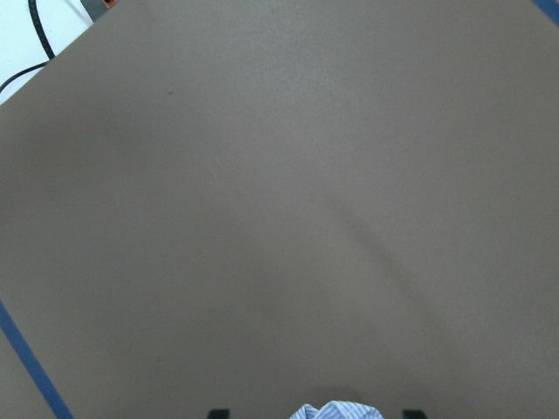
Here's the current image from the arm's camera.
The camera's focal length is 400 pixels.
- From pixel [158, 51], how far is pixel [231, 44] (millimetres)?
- Approx. 51 millimetres
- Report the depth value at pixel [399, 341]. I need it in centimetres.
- Approx. 23.3 centimetres
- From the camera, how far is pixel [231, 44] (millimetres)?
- Approx. 269 millimetres
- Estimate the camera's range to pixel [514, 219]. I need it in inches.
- Approx. 9.1 inches
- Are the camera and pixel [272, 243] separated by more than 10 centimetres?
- Yes
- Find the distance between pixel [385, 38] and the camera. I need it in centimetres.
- Approx. 25.4 centimetres
